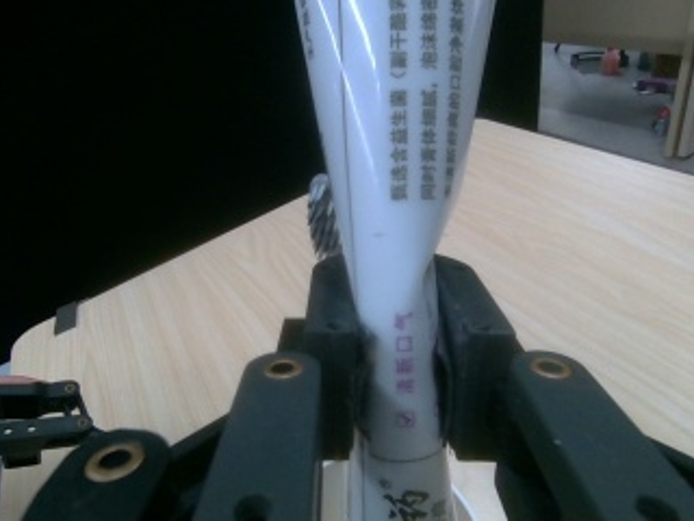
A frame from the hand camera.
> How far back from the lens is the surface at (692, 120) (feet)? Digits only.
5
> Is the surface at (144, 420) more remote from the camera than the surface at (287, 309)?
No.
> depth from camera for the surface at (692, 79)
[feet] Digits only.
5
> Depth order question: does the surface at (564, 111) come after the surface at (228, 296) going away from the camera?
Yes.
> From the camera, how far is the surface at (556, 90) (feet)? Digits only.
8
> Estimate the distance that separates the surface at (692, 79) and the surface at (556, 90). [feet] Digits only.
3
